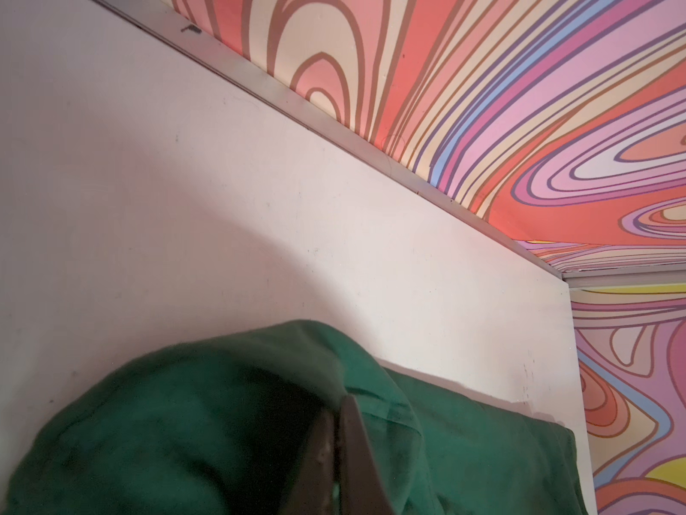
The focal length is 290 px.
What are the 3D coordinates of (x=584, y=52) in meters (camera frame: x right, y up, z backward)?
(0.154, 0.123, -0.190)

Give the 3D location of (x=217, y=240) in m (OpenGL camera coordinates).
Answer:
(-0.065, 0.008, -0.145)

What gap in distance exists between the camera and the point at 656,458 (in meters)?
0.55

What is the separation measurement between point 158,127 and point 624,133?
0.36m

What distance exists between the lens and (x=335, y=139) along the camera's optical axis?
0.23 meters

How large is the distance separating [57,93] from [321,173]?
135mm

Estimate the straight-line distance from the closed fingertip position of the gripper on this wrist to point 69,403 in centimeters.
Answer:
9.5

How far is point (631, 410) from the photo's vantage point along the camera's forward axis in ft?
1.93

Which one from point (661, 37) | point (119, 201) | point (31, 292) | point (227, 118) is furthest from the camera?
point (661, 37)

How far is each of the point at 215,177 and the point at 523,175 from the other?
1.041 ft

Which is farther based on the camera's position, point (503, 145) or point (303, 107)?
point (503, 145)

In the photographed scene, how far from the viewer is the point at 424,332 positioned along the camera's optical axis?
25.9cm

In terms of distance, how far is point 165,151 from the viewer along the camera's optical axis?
133 millimetres

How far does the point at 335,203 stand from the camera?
0.674ft

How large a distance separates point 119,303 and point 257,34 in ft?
0.54

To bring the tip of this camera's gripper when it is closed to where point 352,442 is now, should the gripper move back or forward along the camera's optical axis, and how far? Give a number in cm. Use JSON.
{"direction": "back", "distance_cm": 2.1}

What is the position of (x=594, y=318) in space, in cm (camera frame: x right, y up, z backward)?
(54.3, -12.4, -65.4)

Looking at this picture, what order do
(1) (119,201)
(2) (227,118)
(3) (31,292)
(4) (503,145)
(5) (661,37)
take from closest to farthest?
(3) (31,292) → (1) (119,201) → (2) (227,118) → (5) (661,37) → (4) (503,145)

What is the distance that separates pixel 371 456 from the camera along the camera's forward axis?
0.07m

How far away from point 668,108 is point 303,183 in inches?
11.33

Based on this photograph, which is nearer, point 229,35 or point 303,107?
point 229,35

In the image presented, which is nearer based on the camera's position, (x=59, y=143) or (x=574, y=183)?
(x=59, y=143)

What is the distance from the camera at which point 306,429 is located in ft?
0.43

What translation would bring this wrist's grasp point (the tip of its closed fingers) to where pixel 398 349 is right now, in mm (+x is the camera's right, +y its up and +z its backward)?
(49, -19, -137)

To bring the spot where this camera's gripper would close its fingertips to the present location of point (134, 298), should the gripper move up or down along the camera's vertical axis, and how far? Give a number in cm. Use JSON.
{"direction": "up", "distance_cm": 3.3}

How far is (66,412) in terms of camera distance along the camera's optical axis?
9.8cm
